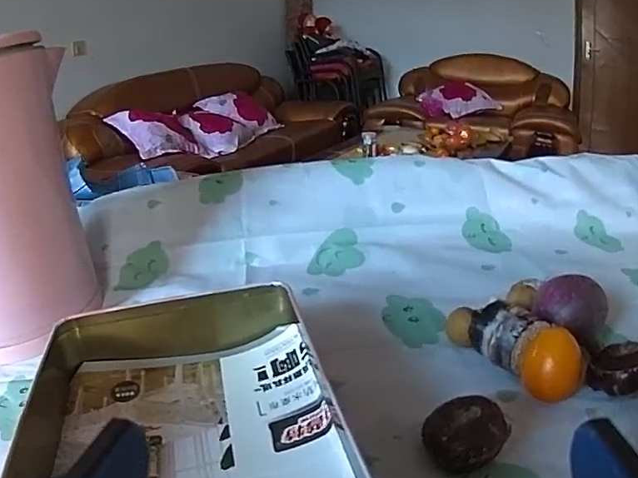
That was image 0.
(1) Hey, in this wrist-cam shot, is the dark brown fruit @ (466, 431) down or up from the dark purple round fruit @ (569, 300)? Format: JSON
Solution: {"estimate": "down"}
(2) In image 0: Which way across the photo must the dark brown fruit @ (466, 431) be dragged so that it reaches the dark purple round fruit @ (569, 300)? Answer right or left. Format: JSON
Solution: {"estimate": "right"}
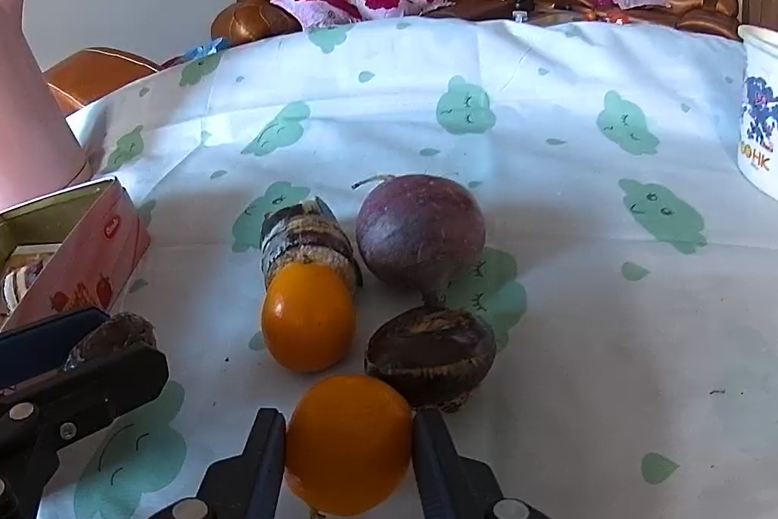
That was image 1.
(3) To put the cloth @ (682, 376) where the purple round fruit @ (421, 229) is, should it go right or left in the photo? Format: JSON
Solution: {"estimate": "left"}
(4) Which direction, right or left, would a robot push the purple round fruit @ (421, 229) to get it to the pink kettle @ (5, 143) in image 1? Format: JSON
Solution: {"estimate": "left"}
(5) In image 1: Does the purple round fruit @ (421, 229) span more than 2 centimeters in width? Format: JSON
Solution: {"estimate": true}
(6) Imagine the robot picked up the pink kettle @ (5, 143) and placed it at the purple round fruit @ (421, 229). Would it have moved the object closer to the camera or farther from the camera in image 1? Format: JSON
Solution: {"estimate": "closer"}
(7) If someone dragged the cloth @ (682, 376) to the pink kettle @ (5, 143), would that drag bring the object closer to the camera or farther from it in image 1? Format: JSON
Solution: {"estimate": "farther"}
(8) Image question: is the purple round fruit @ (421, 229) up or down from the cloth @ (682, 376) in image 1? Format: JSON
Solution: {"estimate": "up"}
